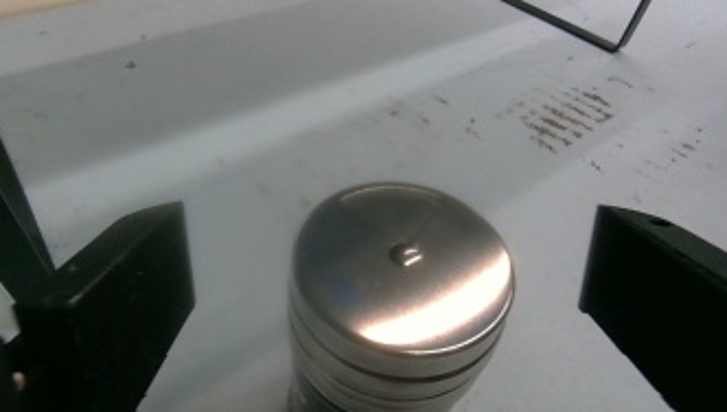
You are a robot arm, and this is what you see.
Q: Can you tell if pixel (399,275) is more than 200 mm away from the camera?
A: No.
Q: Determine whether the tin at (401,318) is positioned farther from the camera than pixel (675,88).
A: No.
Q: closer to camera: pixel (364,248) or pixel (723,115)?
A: Pixel (364,248), I think.
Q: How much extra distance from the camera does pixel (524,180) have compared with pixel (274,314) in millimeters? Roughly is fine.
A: Close to 65 mm.
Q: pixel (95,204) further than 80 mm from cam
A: Yes.
